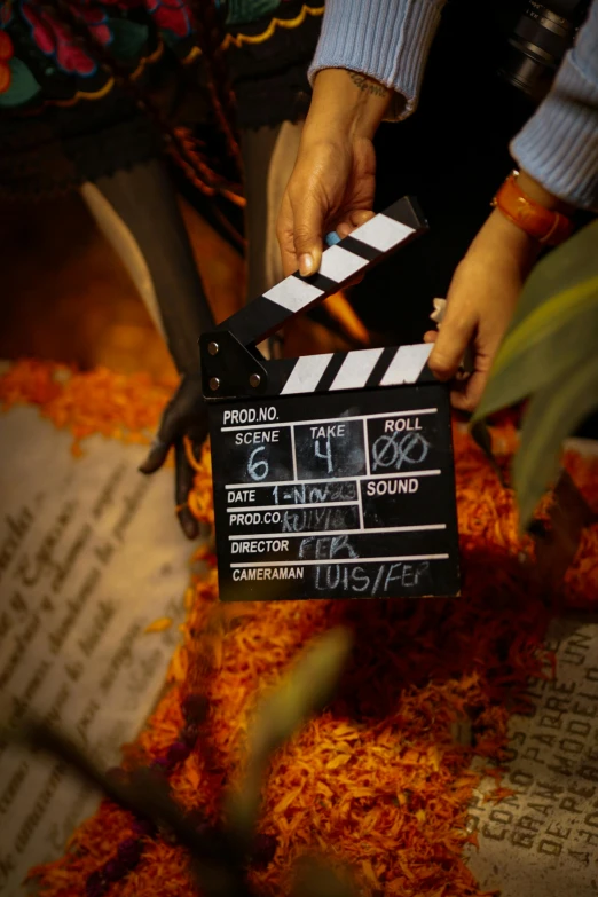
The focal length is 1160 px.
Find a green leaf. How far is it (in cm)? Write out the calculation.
Position in the image: (288, 717)
Edges: (230, 820), (338, 628)
Size in pixels = √((338 − 230)² + (820 − 628)²) = 220 px
Physical size ≈ 10.0 cm
Depth = focal length × physical size / size in pixels = 1160 × 10.0 / 220 = 52.7 cm
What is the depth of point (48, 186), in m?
0.61
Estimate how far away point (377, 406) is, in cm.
43.9
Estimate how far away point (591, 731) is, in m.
0.49
